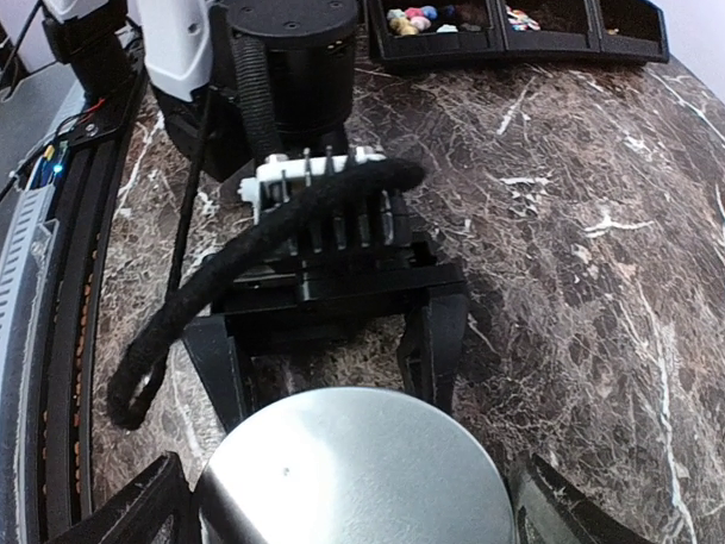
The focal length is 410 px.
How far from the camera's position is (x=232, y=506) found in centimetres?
8.6

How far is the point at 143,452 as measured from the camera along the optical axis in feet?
0.626

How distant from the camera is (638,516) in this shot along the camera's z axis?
0.161 meters

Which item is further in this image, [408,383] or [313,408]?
[408,383]

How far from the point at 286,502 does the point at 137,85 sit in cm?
44.7

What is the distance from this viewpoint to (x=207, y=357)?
0.476 ft

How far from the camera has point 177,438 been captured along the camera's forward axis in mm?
196

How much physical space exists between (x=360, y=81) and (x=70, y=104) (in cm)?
35.7

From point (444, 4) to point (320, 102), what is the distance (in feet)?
1.221

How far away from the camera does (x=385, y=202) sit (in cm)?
8.7

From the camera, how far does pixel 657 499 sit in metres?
0.164

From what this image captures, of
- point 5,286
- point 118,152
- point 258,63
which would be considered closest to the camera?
point 258,63

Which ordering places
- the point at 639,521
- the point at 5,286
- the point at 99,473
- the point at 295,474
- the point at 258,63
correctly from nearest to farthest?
1. the point at 295,474
2. the point at 258,63
3. the point at 639,521
4. the point at 99,473
5. the point at 5,286

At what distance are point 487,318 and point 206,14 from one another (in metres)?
0.222

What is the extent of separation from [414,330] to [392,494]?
0.094 meters

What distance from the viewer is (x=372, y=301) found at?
16.7 centimetres

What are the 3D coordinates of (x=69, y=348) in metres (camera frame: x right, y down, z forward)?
(-0.197, 0.052, 0.223)

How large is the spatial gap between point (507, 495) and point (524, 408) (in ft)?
0.398

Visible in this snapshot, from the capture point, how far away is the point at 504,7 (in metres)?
0.315

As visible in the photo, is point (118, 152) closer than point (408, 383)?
No

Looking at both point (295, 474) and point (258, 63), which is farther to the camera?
point (258, 63)

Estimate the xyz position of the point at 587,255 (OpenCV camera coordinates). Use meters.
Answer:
(0.152, -0.011, 0.248)

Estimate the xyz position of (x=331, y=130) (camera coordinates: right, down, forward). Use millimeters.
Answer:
(-14, -67, 185)
